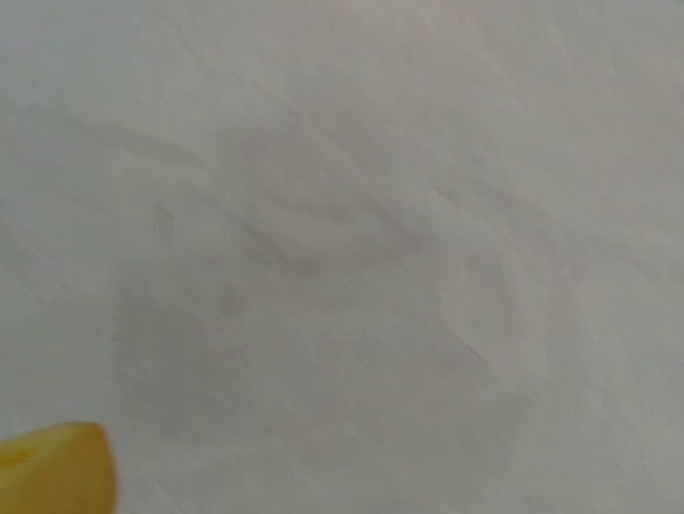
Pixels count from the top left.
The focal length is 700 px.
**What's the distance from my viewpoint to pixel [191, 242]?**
The z-distance from the camera to pixel [191, 242] is 0.26 meters.

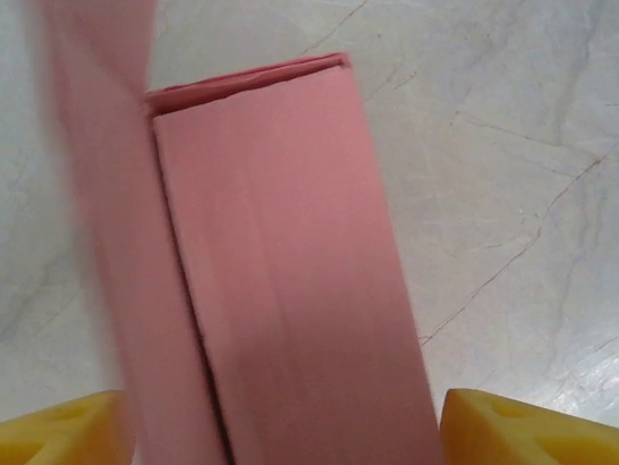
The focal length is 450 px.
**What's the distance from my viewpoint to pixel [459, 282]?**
The z-distance from the camera to pixel [459, 282] is 0.18 meters.

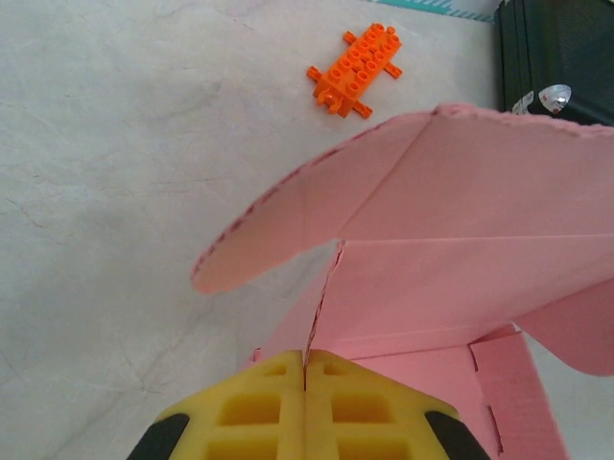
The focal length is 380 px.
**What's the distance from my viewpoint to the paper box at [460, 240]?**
The z-distance from the camera to the paper box at [460, 240] is 0.10 meters.

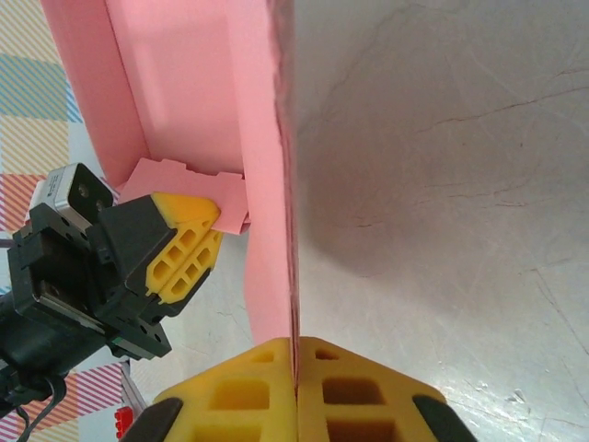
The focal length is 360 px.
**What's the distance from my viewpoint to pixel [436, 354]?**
The z-distance from the camera to pixel [436, 354] is 0.16 meters.

